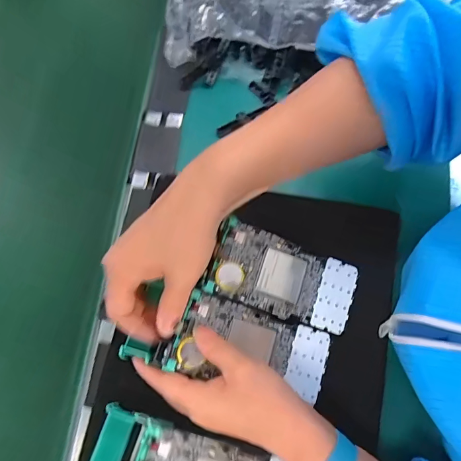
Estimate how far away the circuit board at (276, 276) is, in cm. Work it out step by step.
Endpoints: (214, 251), (350, 306)
True span ≈ 13.2 cm
Apparent span = √((350 - 214)² + (306 - 251)²) = 147 px
Focal length ≈ 380 px
Distance from the camera = focal length × true span / apparent span = 380 × 13.2 / 147 = 34.1 cm
